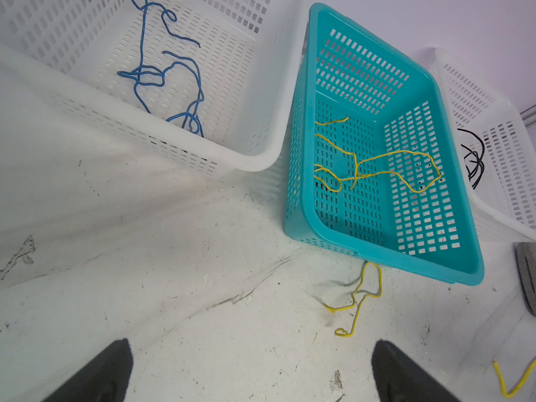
Compared with the white basket at pixel <68, 43>, the teal basket at pixel <381, 224> is, in distance from the camera, farther.
With respect to the teal basket at pixel <381, 224>, the white basket at pixel <68, 43> is positioned to the left in the frame.
Vertical direction in the photo, the teal basket at pixel <381, 224> to the white basket at pixel <68, 43>: up.
